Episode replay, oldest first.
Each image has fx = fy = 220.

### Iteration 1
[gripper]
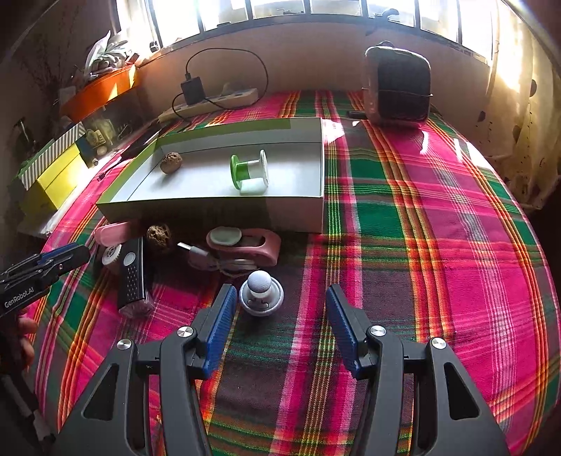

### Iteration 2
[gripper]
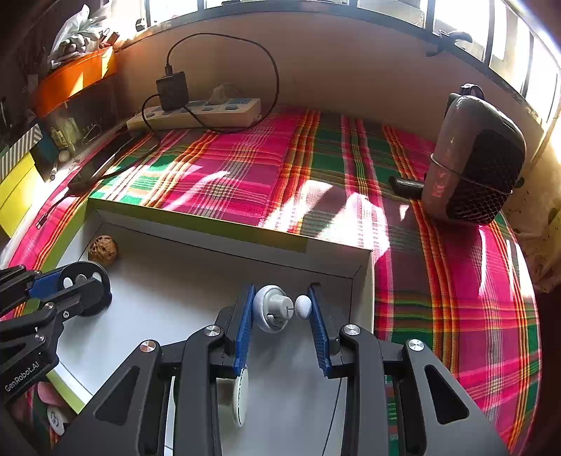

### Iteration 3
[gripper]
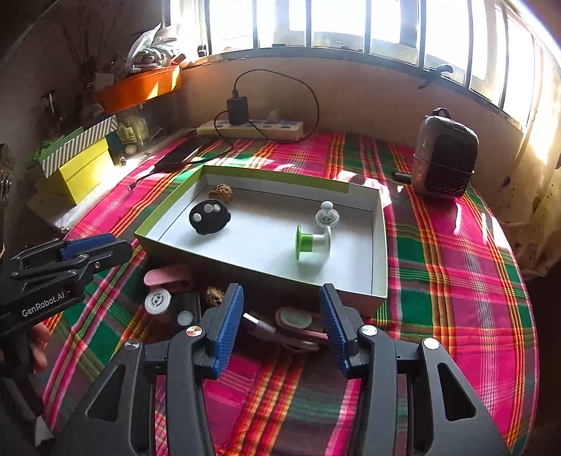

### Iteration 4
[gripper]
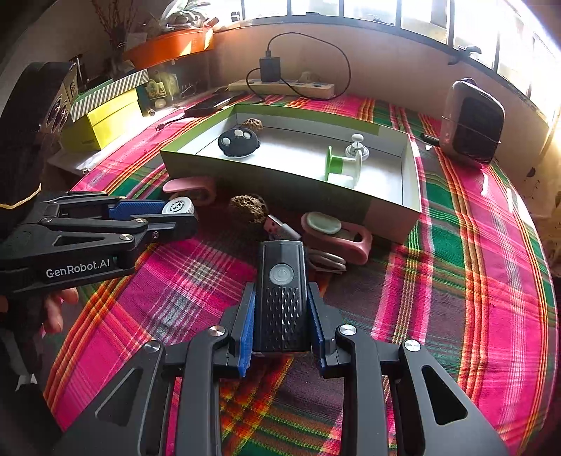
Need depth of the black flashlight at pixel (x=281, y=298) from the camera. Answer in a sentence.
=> The depth is 0.104 m.
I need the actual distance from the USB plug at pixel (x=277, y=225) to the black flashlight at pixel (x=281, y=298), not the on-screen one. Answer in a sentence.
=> My estimate is 0.053 m.
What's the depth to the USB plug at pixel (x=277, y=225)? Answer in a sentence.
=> It's about 0.141 m away.
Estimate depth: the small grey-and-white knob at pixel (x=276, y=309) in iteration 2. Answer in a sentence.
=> That's 0.101 m.
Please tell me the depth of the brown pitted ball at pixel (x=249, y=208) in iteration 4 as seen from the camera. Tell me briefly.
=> About 0.144 m from the camera.
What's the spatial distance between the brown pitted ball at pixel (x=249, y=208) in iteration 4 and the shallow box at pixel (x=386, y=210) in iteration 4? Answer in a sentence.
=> I'd say 0.093 m.
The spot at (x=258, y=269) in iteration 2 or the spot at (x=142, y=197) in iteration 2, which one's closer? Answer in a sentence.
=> That would be the spot at (x=258, y=269) in iteration 2.
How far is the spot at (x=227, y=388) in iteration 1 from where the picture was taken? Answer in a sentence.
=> The spot at (x=227, y=388) in iteration 1 sits about 0.098 m away.
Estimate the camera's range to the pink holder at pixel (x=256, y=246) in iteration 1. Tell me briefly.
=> 0.137 m or so.
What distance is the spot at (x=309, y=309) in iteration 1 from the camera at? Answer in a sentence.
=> I'd say 0.125 m.
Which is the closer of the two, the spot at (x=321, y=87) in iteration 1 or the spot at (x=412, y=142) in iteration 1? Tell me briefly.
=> Should be the spot at (x=412, y=142) in iteration 1.
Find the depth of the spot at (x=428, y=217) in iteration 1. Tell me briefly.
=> 0.156 m from the camera.
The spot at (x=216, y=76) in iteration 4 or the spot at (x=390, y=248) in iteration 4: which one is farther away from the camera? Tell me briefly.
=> Farther: the spot at (x=216, y=76) in iteration 4
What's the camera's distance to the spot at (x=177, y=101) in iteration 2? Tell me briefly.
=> 0.290 m, roughly.
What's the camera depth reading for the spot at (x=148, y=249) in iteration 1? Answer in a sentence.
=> Its depth is about 0.152 m.
